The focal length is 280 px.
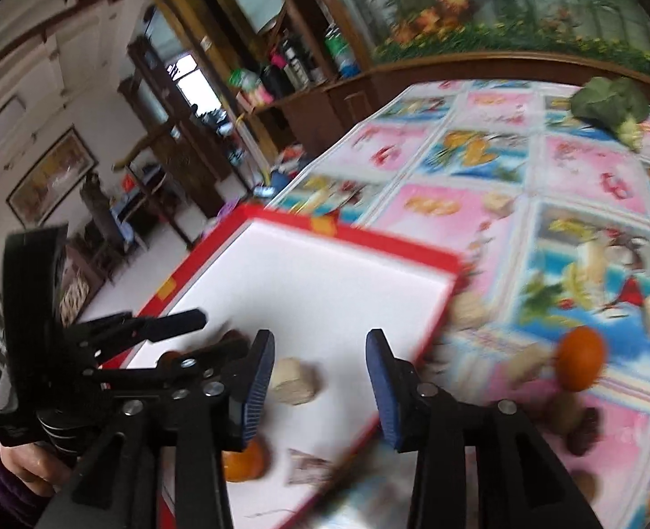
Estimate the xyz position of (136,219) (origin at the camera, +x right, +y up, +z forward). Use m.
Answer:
(-2.568, 0.626, 3.122)

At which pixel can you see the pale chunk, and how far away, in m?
(297,383), 0.144 m

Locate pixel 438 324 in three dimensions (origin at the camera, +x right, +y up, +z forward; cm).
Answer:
(6.2, -3.3, 13.9)

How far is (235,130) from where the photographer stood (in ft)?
6.359

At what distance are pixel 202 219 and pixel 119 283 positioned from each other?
140.5 cm

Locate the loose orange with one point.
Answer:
(580, 363)

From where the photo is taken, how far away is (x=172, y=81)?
2591 mm

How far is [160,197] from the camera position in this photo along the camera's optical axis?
3447 millimetres

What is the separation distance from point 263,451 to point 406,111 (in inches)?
20.03

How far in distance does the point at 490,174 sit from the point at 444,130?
0.455 ft

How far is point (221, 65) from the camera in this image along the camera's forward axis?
154.3 centimetres

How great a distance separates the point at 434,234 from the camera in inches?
8.46

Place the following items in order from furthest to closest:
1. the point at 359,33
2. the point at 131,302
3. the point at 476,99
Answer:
1. the point at 131,302
2. the point at 359,33
3. the point at 476,99

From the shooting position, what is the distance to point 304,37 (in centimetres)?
115.6

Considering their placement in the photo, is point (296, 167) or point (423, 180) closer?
point (423, 180)

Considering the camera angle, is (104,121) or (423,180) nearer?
(423,180)

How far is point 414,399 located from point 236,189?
319.2cm

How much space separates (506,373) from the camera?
11.0 cm

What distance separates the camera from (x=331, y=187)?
331 millimetres
